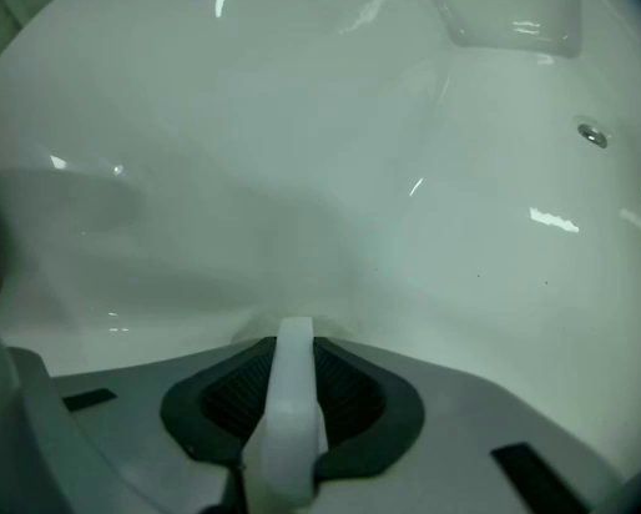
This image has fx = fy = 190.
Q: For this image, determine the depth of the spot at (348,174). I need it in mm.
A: 244 millimeters.
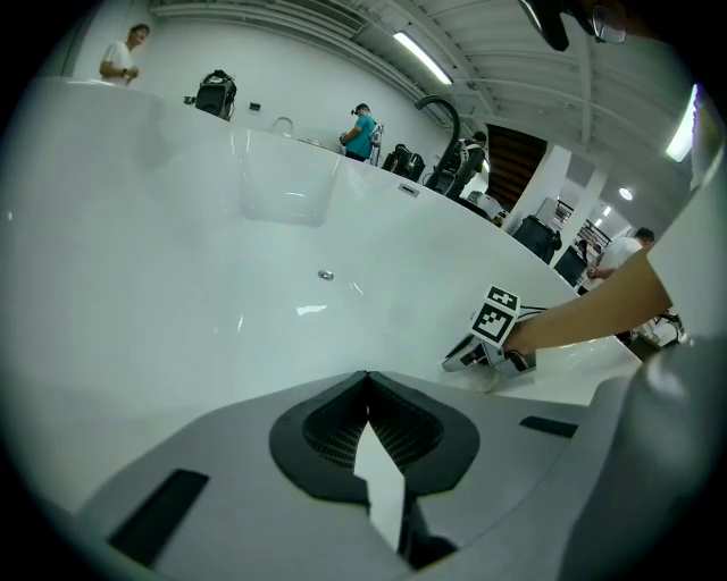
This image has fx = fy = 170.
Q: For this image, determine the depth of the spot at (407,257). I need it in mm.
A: 572 millimeters.
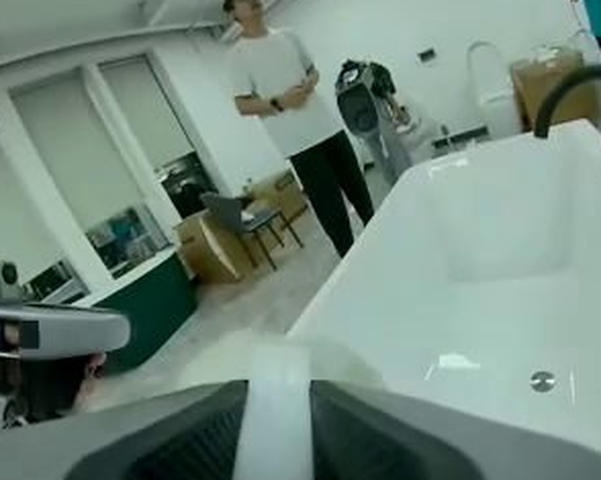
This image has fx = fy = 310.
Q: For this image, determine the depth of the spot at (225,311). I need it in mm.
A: 2242 millimeters.
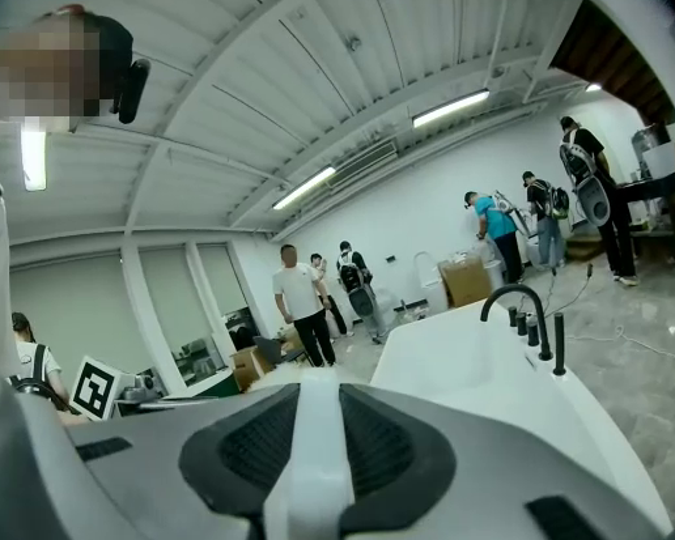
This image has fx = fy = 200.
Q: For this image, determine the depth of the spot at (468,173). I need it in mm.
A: 3080 millimeters.
